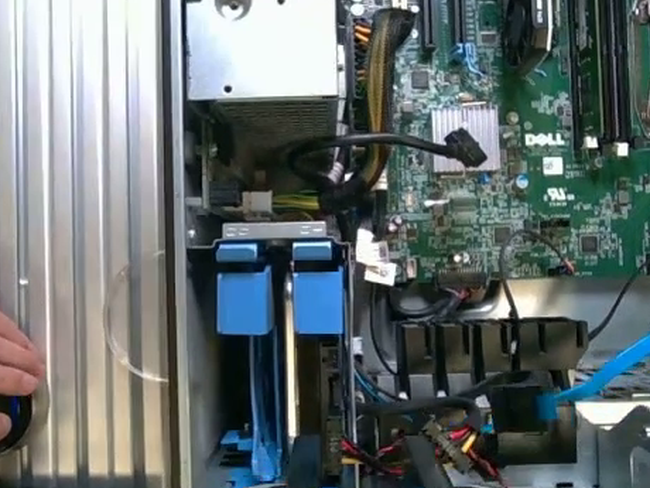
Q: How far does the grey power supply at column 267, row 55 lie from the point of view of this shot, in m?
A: 0.230 metres from the camera.
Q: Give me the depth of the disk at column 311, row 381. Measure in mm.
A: 241 millimetres, roughly.
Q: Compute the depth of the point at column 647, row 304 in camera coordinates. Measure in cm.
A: Maybe 38.7 centimetres.
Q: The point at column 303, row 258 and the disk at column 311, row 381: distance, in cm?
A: That's roughly 5.4 centimetres.
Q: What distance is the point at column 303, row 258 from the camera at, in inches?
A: About 9.2 inches.
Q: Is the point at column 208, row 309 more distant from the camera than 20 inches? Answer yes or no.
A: no
